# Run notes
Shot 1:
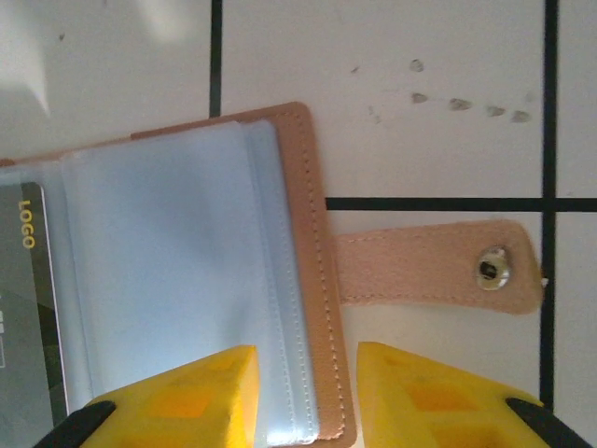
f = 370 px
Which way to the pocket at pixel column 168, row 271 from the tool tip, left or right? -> Left.
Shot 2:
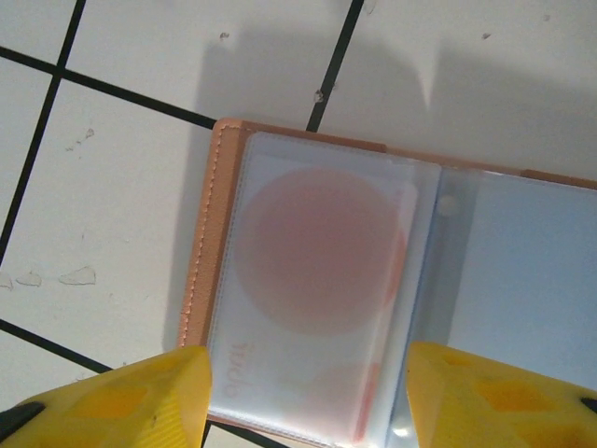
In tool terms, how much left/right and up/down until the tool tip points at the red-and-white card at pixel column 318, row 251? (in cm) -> Slide 0.4 centimetres to the right and 1.2 centimetres up.
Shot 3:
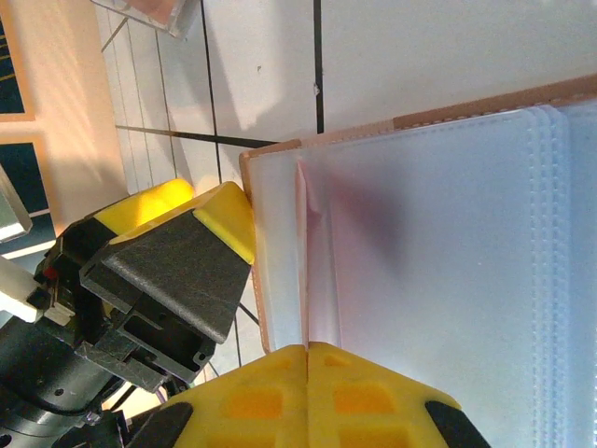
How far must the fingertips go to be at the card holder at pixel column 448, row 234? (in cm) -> 4.7 centimetres, roughly.
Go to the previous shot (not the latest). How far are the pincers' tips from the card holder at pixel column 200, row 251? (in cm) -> Estimated at 5.7 centimetres.
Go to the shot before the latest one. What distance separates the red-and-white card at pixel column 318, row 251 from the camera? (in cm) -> Estimated at 12.0 centimetres.
